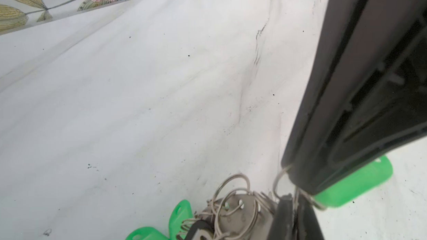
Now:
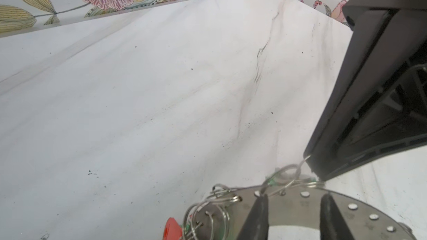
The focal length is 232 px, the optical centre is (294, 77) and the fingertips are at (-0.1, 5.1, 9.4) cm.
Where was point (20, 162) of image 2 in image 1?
[18, 160]
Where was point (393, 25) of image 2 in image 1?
out of view
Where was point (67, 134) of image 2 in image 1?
[64, 129]
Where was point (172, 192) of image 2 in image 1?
[173, 181]
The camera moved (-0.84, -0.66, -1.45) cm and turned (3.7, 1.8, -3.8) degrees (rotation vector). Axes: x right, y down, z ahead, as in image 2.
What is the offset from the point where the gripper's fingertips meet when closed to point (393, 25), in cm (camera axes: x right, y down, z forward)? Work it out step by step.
Match in image 1: out of view, so can't triangulate
Depth: about 10.2 cm
Right of the camera: about 4.3 cm
Down from the camera: about -2.1 cm
Offset = (right, down, depth) - fingertips = (4.3, -2.1, 10.2) - (-0.1, 5.1, 9.4) = (4.4, -7.2, 0.8) cm
Would the fingertips close on that exact spot? no
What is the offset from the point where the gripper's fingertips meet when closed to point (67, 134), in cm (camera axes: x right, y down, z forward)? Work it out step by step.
Match in image 1: (64, 129)
Lens distortion: small
Corrected for the turn = (64, 129) rotated by (-3.7, -1.8, 3.8) degrees = (42, 131)
Shift in x = 42 - 67 = -25 px
Pixels from centre = 42 - 294 = -252 px
Depth = (focal length * move right - pixels from centre * move ahead) / shift = (232 * (-0.84) - (-252) * (-1.45)) / (-25) = (-194.88 - 365.4) / (-25) = -560.28 / (-25) = 22.4 cm
Right of the camera: about -22.1 cm
Down from the camera: about 5.2 cm
Offset = (right, down, depth) - fingertips = (-22.1, 5.2, 22.4) - (-0.1, 5.1, 9.4) = (-22.0, 0.1, 13.0) cm
Would the fingertips close on that exact spot? no
